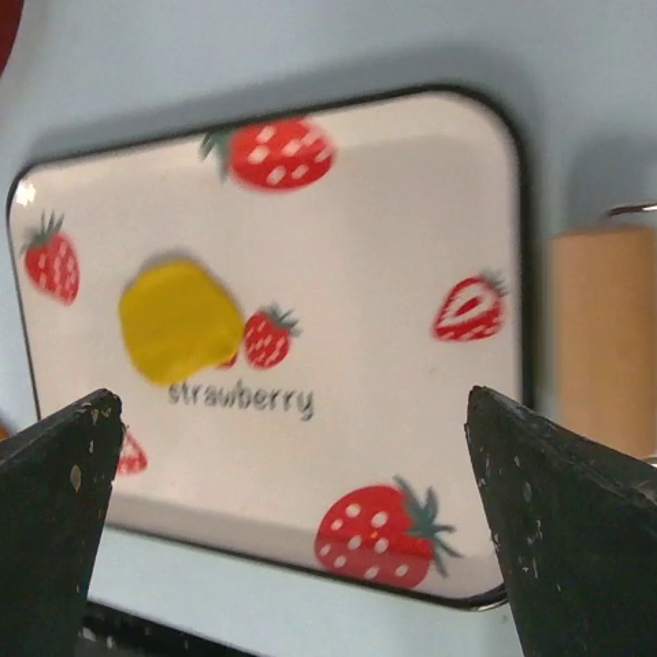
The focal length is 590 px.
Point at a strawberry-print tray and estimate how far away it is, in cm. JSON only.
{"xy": [344, 208], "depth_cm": 31.3}
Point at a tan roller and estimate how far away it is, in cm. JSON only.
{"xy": [607, 267], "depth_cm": 23.1}
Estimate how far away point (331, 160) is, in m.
0.309
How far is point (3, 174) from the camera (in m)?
0.441
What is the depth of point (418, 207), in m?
0.294
